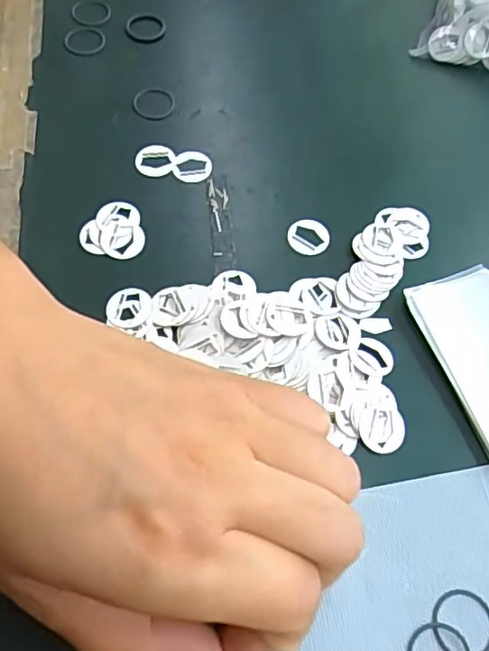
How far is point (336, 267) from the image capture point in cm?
25.5

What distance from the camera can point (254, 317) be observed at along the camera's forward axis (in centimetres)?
23.3

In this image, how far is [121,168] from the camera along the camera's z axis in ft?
0.89

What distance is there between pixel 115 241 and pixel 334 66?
0.627ft

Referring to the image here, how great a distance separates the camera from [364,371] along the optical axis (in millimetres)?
231

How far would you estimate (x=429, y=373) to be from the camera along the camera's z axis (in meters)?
0.24

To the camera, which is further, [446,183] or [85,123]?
[446,183]

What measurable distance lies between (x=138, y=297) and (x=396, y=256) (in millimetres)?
111

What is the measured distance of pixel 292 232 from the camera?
26.3cm

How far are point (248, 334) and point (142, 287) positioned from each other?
1.95 inches

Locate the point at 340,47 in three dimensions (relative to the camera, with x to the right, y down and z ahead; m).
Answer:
(0.058, -0.168, 0.352)

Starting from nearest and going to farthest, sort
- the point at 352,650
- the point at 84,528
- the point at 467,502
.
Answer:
1. the point at 84,528
2. the point at 352,650
3. the point at 467,502

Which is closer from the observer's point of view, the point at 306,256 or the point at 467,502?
the point at 467,502

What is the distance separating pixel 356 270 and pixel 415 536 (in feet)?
0.35

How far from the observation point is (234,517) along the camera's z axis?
15.0cm

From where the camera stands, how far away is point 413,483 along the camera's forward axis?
217mm

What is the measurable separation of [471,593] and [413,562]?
2.1 cm

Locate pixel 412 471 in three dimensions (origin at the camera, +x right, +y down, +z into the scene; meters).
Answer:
(0.061, 0.053, 0.219)

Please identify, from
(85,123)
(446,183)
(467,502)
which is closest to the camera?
(467,502)

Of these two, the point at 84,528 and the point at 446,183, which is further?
the point at 446,183

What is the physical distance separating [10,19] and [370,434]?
0.908 ft

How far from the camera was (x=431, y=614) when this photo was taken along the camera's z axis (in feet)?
0.65

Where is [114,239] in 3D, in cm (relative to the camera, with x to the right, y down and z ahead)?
(-5.5, -3.7, 25.5)
